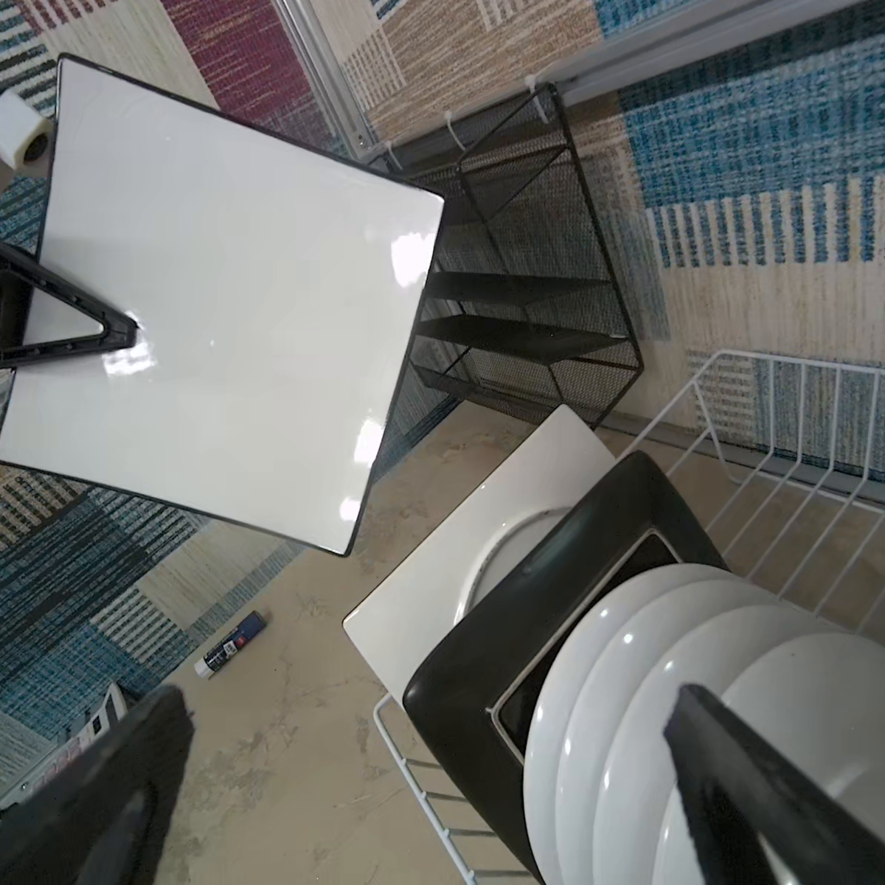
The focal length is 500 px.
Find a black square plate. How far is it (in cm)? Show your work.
Position in the image: (466, 690)
Opposite edges: (467, 798), (657, 466)
Span in pixels = sqrt((657 - 467)^2 + (798 - 466)^2) = 383 px
Actual span: about 20.4 cm
Depth = focal length * actual span / span in pixels = 500 * 20.4 / 383 = 26.6 cm
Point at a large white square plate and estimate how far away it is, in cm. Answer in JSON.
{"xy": [221, 329], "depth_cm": 29.8}
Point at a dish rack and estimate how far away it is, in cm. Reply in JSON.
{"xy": [879, 459], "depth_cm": 45.1}
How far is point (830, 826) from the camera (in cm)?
6.2
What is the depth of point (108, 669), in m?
0.725
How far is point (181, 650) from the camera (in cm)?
77.8
